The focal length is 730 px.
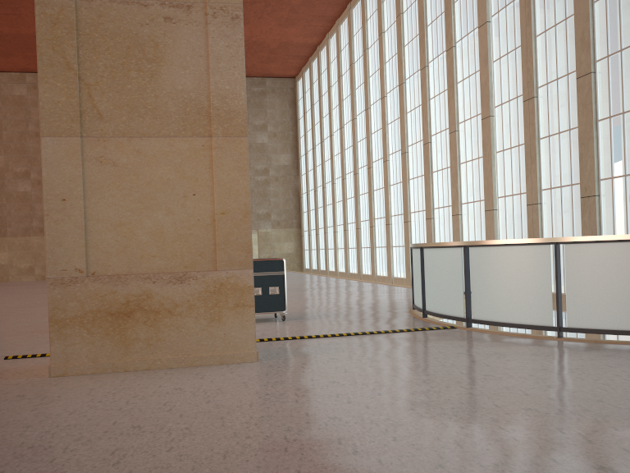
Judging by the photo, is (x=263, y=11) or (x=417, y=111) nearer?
(x=417, y=111)

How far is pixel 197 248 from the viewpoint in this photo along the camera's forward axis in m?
11.3

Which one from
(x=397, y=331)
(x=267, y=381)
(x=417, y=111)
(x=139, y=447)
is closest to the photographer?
(x=139, y=447)

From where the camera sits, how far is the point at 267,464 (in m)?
5.86

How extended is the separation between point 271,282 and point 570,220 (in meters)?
10.00

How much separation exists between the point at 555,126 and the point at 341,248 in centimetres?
2977

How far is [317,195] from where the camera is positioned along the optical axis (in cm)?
5912

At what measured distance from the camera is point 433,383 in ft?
29.4

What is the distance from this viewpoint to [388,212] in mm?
39897

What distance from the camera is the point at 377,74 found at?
41.6 metres

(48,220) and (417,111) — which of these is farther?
(417,111)

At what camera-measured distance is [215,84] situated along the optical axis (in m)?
11.4

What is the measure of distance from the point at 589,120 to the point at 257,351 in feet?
44.9

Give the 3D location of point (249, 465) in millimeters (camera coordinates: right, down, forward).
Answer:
(-527, 1851, 5864)

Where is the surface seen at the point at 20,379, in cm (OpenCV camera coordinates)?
(-427, 208, 1071)

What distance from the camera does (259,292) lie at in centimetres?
1774

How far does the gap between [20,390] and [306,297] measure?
1670 centimetres

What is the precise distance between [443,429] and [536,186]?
18.4m

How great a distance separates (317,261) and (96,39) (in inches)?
1918

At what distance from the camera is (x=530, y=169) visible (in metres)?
24.0

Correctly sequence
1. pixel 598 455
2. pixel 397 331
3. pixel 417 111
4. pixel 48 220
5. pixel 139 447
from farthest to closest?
pixel 417 111 → pixel 397 331 → pixel 48 220 → pixel 139 447 → pixel 598 455

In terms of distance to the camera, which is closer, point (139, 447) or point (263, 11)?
point (139, 447)

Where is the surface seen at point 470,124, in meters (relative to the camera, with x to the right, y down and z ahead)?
(6.27, -4.51, 29.09)
